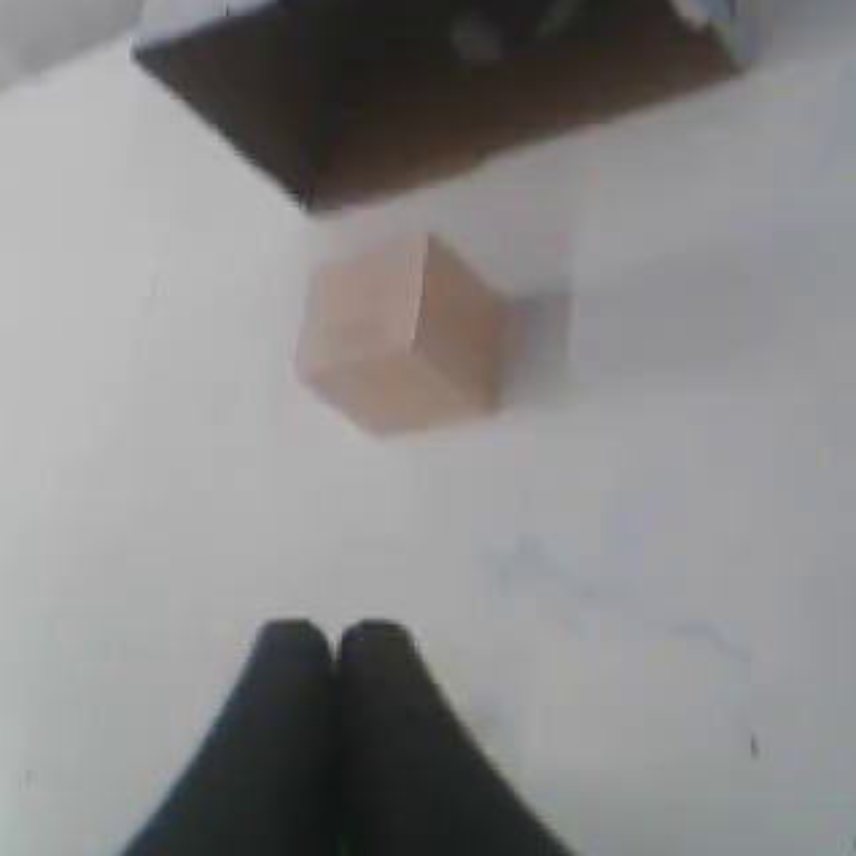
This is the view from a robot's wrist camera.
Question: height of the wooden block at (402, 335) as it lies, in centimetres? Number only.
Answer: 6

